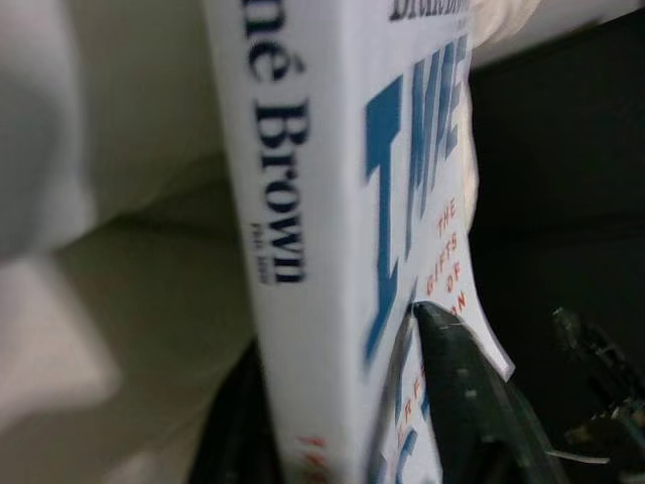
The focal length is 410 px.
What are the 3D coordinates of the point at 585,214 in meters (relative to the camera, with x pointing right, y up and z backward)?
(0.521, 0.058, -0.809)

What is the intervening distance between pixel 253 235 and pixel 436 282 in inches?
4.07

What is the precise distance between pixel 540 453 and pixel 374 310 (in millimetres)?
37

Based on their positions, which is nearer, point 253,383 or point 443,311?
point 253,383

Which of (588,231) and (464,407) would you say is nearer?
(464,407)

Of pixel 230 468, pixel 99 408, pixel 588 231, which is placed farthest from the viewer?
pixel 588 231

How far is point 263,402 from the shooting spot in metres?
0.069

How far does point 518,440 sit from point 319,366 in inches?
1.49

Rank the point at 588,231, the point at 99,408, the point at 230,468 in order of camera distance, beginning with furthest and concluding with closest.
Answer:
the point at 588,231
the point at 99,408
the point at 230,468

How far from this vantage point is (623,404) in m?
0.262

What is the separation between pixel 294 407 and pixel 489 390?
3.7 centimetres

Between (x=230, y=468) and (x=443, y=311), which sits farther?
(x=443, y=311)

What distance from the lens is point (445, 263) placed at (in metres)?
0.164

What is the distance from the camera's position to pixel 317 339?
2.44 inches

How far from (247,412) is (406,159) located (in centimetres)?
6.1

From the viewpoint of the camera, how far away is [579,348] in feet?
0.939

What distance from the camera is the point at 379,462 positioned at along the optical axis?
86mm

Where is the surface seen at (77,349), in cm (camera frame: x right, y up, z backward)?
(-5.7, -2.4, -9.4)

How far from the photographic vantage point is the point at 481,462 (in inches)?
2.66

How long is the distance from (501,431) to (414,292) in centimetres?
4.8

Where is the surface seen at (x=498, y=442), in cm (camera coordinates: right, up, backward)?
(2.9, -3.3, -6.8)

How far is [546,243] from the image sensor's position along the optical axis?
82.2 cm

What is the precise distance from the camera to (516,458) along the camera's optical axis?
0.067 meters
